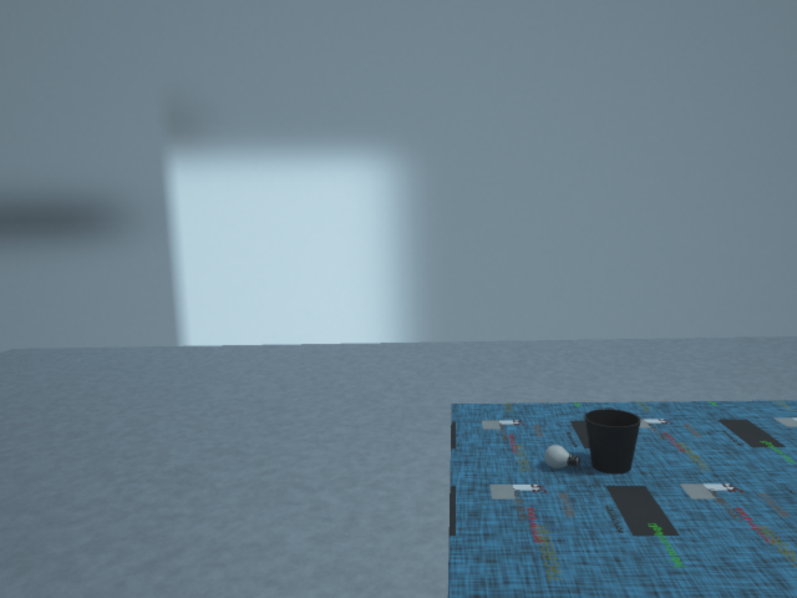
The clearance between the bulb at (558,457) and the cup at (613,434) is 2.4 cm.
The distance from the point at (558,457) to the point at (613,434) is 9.6 cm.
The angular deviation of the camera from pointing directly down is 82 deg.
